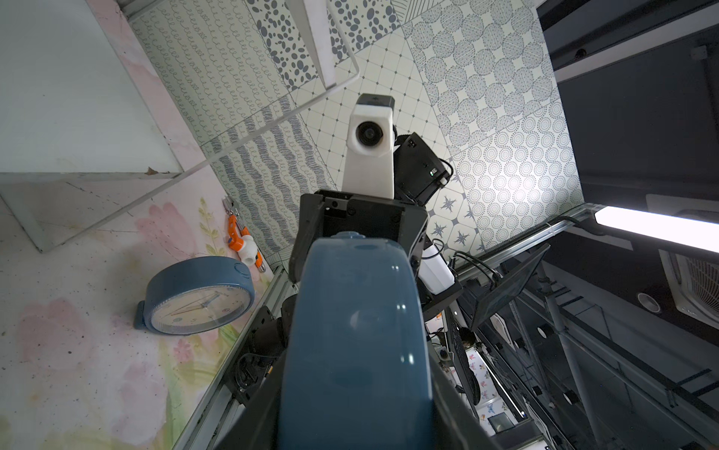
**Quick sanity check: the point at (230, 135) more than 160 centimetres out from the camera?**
no

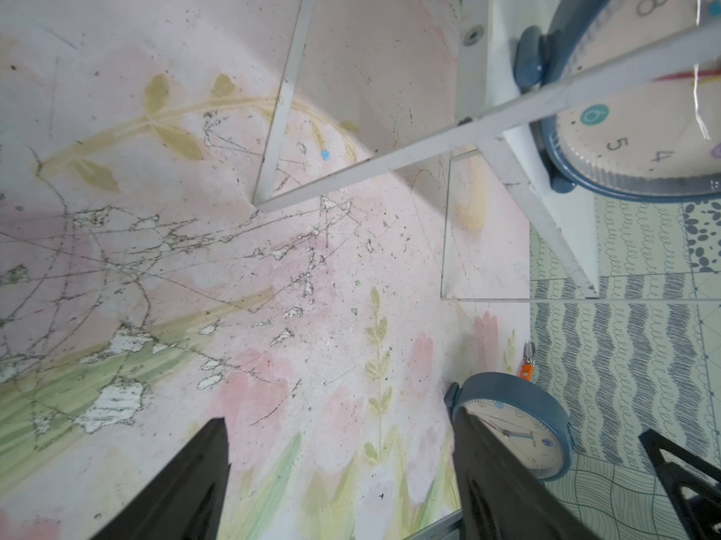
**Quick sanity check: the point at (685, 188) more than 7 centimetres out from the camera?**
yes

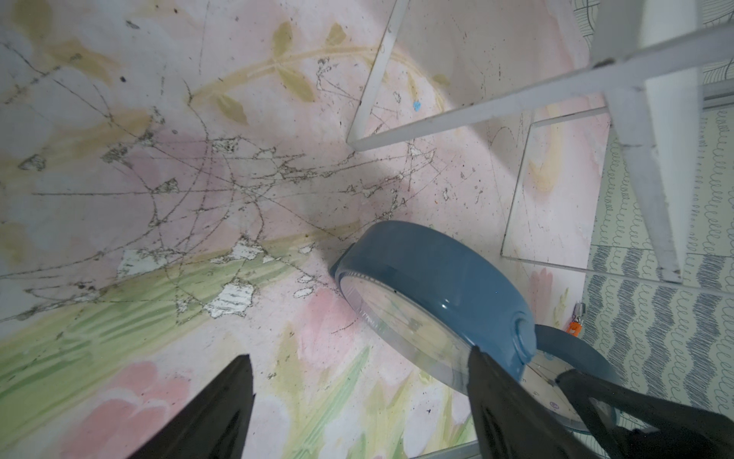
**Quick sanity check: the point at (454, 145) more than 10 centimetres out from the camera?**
yes

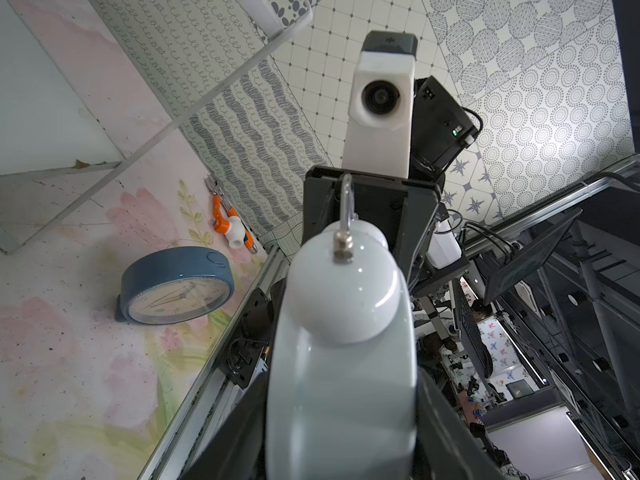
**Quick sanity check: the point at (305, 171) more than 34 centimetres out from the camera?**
yes

